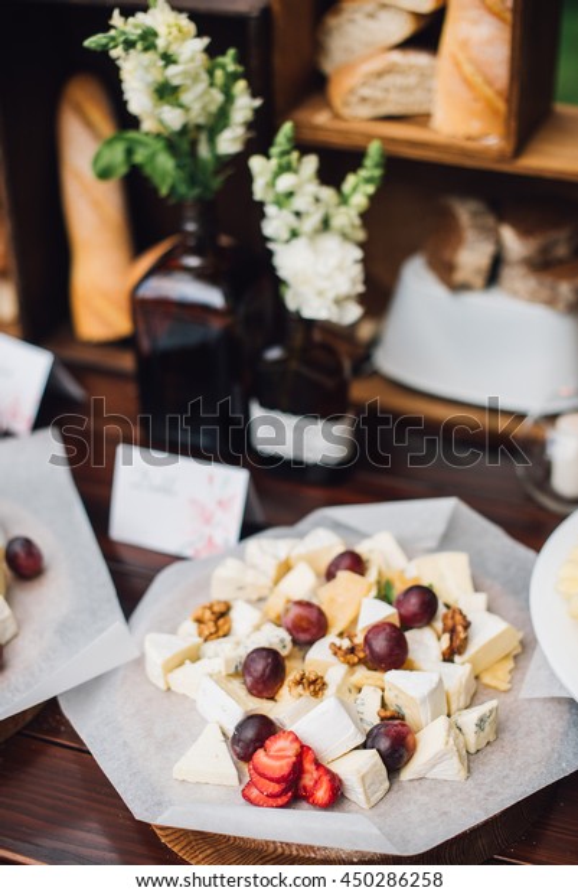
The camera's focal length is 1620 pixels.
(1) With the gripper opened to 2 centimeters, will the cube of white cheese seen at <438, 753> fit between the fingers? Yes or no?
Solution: no
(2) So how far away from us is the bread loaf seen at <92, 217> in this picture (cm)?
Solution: approximately 138.1 centimeters
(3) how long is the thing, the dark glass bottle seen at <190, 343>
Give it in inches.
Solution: approximately 7.5 inches
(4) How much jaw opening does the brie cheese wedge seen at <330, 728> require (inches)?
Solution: approximately 1.5 inches
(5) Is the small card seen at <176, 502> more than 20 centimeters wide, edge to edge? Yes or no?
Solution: no
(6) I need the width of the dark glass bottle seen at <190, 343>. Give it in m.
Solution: approximately 0.080 meters
